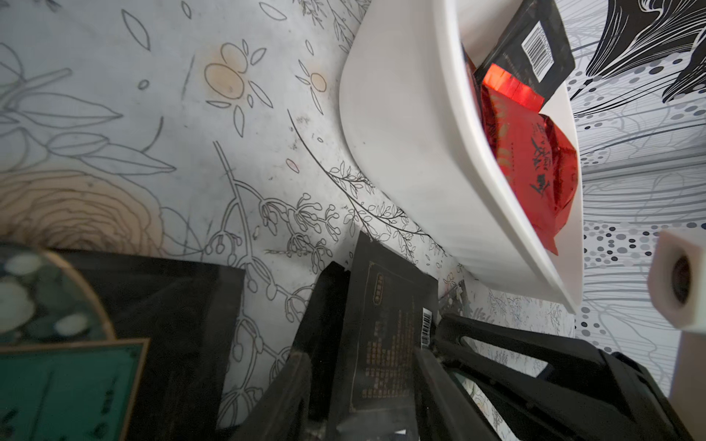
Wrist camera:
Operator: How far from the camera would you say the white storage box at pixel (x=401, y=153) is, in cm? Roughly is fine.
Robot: 10 centimetres.
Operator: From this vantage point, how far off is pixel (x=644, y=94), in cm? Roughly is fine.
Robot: 47 centimetres.
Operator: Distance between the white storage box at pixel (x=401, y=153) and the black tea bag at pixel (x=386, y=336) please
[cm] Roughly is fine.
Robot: 8 centimetres.
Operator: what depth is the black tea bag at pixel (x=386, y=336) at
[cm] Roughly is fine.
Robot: 12 centimetres.
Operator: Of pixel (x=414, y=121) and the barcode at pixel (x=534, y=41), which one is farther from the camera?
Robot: The barcode at pixel (x=534, y=41).
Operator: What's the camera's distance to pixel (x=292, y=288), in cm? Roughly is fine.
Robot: 10 centimetres.
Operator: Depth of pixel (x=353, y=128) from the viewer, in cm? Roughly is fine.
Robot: 11 centimetres.
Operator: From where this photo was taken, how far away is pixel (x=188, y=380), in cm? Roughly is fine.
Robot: 7 centimetres.
